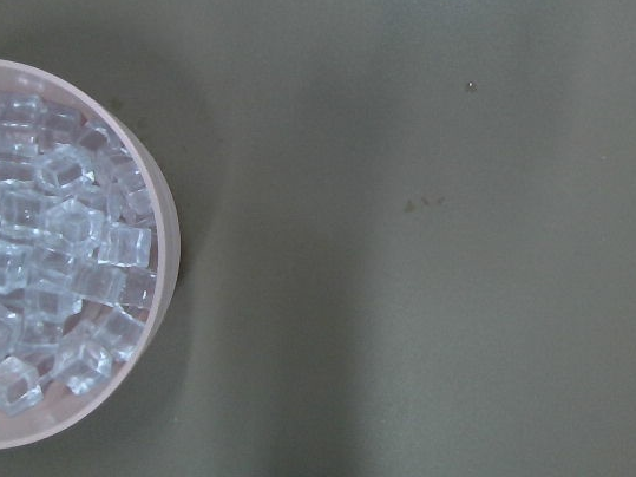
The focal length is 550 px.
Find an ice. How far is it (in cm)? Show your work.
Position in the image: (14, 391)
Edges: (0, 363), (24, 410)
Span in pixels = sqrt((24 - 0)^2 + (410 - 363)^2) = 53 px
Physical span: about 3.0 cm
Depth = focal length * physical span / span in pixels = 550 * 3.0 / 53 = 31.1 cm
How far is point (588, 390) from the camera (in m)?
0.354
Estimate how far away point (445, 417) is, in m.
0.358
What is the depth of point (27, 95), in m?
0.312
